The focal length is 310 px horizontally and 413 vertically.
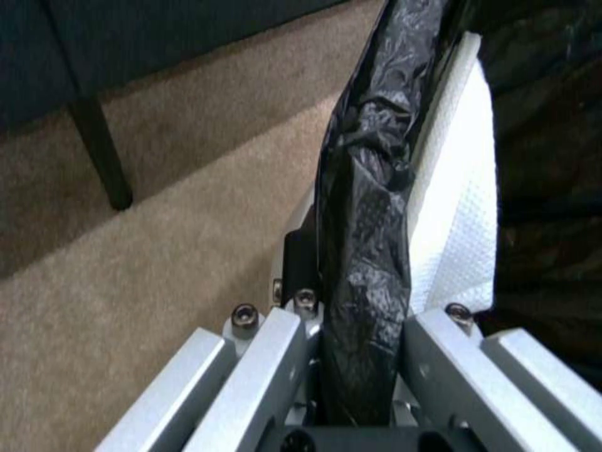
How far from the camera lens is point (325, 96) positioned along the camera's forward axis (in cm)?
57.3

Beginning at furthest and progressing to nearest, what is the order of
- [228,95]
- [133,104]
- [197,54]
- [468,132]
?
1. [228,95]
2. [133,104]
3. [197,54]
4. [468,132]

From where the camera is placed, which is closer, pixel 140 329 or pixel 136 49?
pixel 136 49

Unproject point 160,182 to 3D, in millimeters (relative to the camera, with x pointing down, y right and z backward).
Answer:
(-45, -194, -425)

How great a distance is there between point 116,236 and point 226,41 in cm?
24.4

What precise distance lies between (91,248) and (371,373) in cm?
39.9

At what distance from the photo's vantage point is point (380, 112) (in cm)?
10.4

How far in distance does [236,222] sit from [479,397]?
15.85 inches

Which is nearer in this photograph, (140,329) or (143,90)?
(140,329)

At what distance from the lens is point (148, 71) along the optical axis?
246mm

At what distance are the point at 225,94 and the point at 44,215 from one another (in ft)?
0.91

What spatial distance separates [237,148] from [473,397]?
1.481 feet

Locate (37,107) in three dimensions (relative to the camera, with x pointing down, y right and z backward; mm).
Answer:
(-61, -181, -208)

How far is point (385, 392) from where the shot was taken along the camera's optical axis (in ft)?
0.29

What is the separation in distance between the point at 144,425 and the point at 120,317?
35.6 cm

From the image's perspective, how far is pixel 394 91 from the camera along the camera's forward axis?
107 mm

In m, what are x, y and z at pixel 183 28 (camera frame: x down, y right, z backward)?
(-0.118, -0.093, -0.242)

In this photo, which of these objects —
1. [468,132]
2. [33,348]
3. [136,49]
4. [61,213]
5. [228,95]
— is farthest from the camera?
[228,95]

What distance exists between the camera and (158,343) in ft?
1.21

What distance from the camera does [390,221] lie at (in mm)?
93

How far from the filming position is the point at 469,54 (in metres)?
0.13

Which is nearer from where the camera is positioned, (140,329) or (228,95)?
(140,329)

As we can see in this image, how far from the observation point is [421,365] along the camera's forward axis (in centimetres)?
8.5
